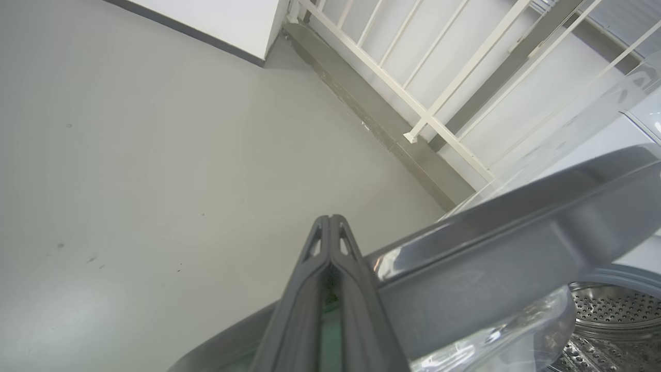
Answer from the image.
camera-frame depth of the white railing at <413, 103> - 47.9 in.
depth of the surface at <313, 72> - 54.7 in.
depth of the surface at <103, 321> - 19.8 in.
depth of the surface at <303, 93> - 48.8 in.
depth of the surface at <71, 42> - 33.2 in.
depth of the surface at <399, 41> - 46.3 in.
